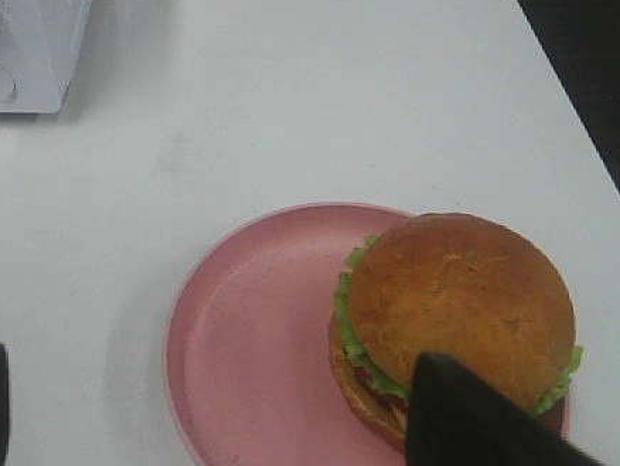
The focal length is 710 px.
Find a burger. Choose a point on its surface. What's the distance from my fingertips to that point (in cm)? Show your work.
Where the fingertips would meet: pixel (217, 397), depth: about 12.0 cm
Burger: pixel (455, 322), depth: about 30.5 cm
Forward = object depth - fingertip depth = 30.5 - 12.0 = 18.5 cm
Right of the fingertips: about 10.2 cm
Down from the fingertips: about 1.5 cm
Total distance = sqrt(forward^2 + right^2 + down^2) = sqrt(18.5^2 + 10.2^2 + 1.5^2) = 21.2 cm
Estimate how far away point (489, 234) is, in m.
0.328
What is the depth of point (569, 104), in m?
0.546
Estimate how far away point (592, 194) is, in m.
0.484
